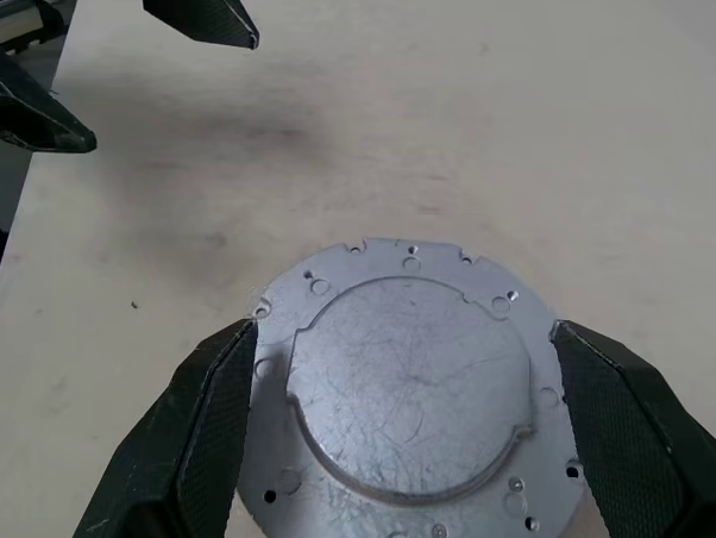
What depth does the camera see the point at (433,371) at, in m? 0.105
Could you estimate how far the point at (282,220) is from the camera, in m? 0.197
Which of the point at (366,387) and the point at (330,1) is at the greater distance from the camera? point at (330,1)
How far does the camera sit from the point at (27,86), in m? 0.118
